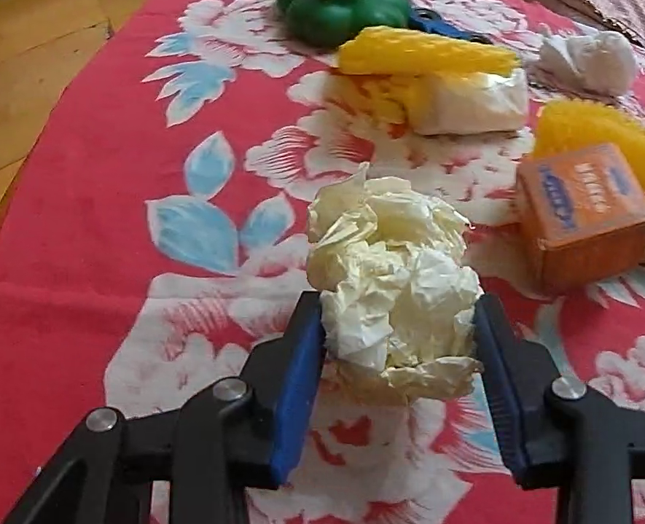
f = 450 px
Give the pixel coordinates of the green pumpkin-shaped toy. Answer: (331, 4)
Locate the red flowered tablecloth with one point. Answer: (69, 219)
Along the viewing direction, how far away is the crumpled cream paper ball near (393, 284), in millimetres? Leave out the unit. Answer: 115
